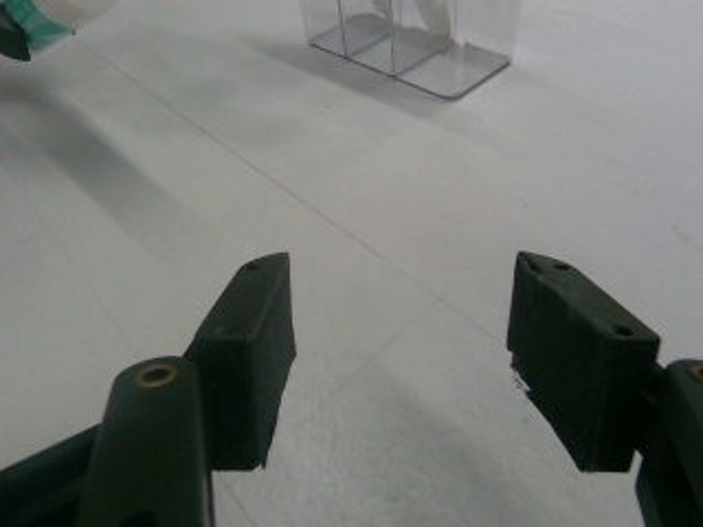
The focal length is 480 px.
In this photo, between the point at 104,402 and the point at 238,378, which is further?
the point at 104,402

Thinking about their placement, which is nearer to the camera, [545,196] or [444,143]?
[545,196]

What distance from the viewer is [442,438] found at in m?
0.14

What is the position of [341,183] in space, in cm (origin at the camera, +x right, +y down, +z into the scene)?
(-0.5, -3.7, 22.2)

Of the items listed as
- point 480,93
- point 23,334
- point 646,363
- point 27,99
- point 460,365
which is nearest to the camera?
point 646,363

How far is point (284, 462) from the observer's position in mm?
141

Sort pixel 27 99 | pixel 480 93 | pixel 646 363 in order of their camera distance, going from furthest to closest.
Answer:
pixel 27 99
pixel 480 93
pixel 646 363

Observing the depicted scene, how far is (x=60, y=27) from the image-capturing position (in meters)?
0.21

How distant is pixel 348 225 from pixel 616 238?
0.347ft

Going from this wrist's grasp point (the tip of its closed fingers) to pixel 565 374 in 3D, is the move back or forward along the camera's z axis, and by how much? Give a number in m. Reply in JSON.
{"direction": "back", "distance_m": 0.034}

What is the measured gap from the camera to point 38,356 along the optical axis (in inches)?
6.99

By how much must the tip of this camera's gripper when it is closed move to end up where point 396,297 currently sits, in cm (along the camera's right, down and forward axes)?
(0.6, 0.6, 6.4)

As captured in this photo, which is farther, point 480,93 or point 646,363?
point 480,93

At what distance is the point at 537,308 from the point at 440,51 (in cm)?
19.3

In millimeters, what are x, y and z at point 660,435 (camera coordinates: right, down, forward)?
(43, 24, 65)

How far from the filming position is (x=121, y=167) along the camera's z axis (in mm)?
251

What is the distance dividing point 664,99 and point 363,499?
0.24 meters

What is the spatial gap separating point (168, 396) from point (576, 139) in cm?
22.1

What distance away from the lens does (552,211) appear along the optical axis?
195 millimetres

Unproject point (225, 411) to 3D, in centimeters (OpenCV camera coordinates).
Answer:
(-1.9, 2.3, 7.3)

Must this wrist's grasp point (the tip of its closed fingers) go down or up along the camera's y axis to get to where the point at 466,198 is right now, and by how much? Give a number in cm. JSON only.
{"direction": "up", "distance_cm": 3.4}

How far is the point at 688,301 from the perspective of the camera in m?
0.16

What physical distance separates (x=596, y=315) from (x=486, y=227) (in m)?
0.12

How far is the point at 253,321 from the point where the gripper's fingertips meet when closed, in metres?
0.05

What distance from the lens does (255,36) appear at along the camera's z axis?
1.122ft

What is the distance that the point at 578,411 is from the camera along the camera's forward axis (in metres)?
0.07

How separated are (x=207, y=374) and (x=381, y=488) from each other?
83 mm
